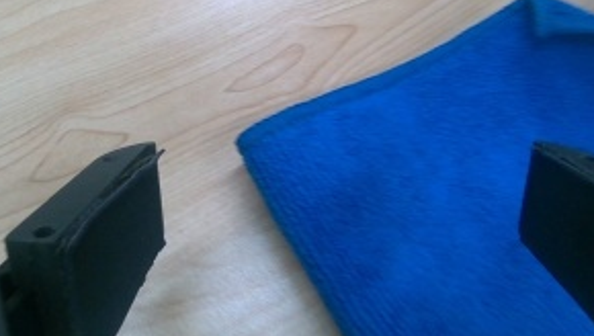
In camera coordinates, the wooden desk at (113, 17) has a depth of 17 centimeters.
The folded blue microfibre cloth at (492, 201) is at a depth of 14 centimeters.
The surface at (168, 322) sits 12 centimeters from the camera.
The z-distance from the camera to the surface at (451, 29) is 19 centimeters.
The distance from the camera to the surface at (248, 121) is 15 centimeters.
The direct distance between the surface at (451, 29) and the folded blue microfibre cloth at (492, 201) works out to 8 centimeters.
